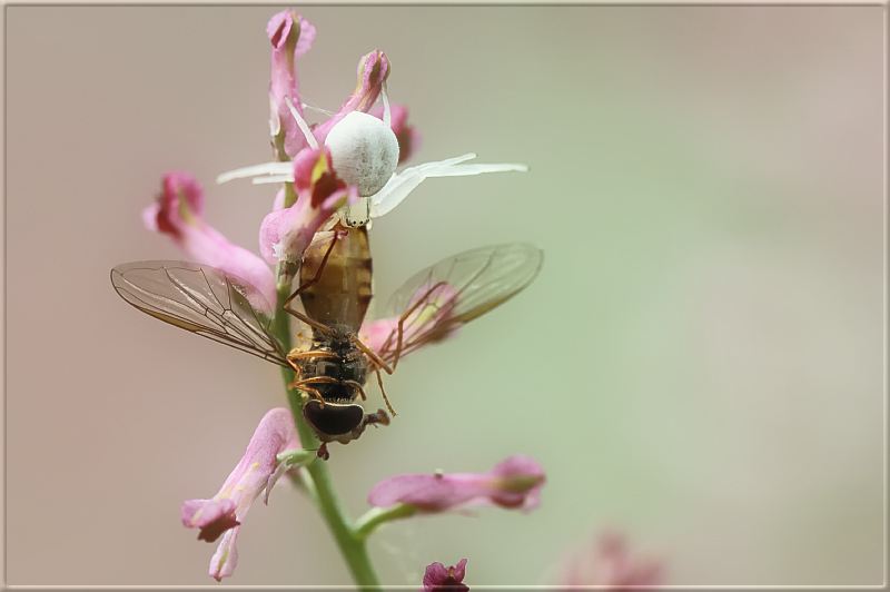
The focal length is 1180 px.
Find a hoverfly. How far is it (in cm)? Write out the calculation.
Pixel: (332, 316)
Edge pixels: (125, 299), (535, 276)
Span in the image = sqrt((535 - 125)^2 + (299 - 276)^2) = 411 px
Physical span ≈ 2.2 cm
Depth = focal length * physical span / span in the image = 1180 * 2.2 / 411 = 6.3 cm
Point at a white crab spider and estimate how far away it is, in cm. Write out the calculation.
Pixel: (367, 165)
Edge pixels: (223, 174), (527, 169)
Span in the image = sqrt((527 - 223)^2 + (174 - 169)^2) = 304 px
Physical span ≈ 1.5 cm
Depth = focal length * physical span / span in the image = 1180 * 1.5 / 304 = 5.8 cm
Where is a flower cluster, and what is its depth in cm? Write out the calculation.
Pixel: (294, 224)
Edge pixels: (289, 10), (427, 589)
Span in the image = sqrt((427 - 289)^2 + (589 - 10)^2) = 595 px
Physical span ≈ 3.1 cm
Depth = focal length * physical span / span in the image = 1180 * 3.1 / 595 = 6.1 cm
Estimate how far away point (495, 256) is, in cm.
7.0
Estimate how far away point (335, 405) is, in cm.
6.2
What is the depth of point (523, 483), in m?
0.071
